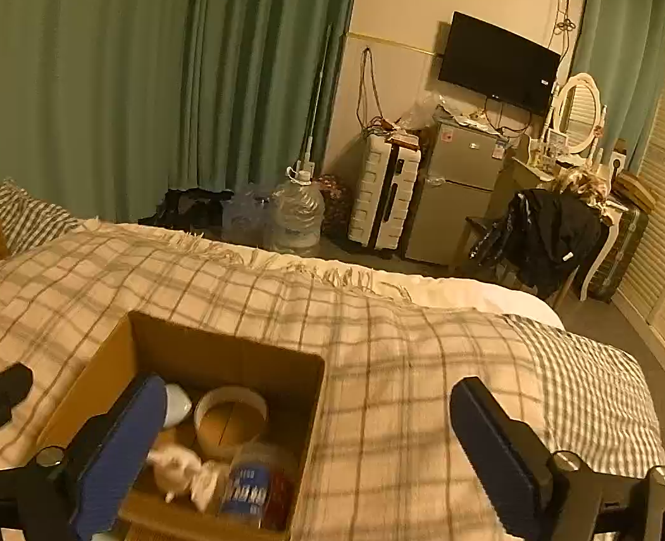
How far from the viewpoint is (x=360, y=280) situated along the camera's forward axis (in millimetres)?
806

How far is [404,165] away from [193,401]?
5.581 ft

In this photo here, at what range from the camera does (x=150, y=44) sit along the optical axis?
149.8cm

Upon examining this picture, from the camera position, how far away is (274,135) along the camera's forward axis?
89.53 inches

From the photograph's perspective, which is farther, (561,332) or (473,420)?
(561,332)

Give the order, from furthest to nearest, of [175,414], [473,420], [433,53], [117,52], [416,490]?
[433,53] > [117,52] > [175,414] > [416,490] > [473,420]

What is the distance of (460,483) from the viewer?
1.093 ft

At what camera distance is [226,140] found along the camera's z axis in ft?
7.533

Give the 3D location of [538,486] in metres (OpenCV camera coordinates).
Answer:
(0.046, 0.047, 0.068)

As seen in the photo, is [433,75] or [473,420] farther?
[433,75]

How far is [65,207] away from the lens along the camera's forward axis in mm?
1179

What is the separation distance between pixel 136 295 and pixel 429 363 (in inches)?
15.89

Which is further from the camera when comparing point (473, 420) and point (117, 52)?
point (117, 52)

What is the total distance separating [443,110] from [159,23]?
1.562m

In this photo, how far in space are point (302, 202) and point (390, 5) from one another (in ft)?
4.251

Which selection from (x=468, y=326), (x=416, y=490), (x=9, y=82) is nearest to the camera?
(x=416, y=490)

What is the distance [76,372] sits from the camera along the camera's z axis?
370 mm

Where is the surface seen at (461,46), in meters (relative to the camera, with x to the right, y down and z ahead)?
(0.756, -1.272, 1.881)

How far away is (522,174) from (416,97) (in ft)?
2.503

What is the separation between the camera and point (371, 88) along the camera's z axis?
2.095m

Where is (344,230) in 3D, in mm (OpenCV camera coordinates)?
(68, -222, 2188)

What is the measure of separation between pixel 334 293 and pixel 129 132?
149.7 cm

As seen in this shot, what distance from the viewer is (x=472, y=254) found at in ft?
4.763
